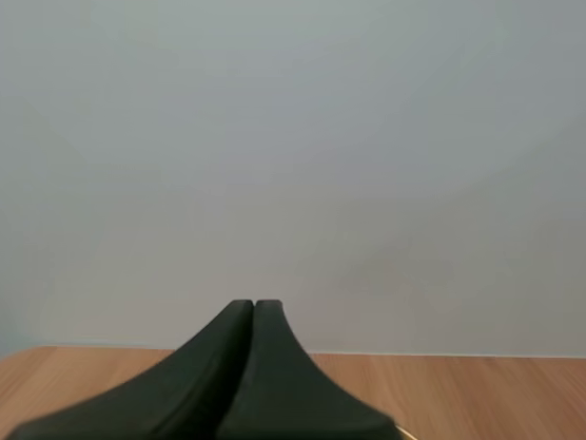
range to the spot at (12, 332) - 48 centimeters
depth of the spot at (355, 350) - 46 centimeters
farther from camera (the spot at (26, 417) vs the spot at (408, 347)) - the spot at (408, 347)
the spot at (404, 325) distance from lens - 45 centimeters
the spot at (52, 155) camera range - 40 centimeters
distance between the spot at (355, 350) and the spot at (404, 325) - 6 centimeters
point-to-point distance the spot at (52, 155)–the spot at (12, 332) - 23 centimeters
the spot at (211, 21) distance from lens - 35 centimeters
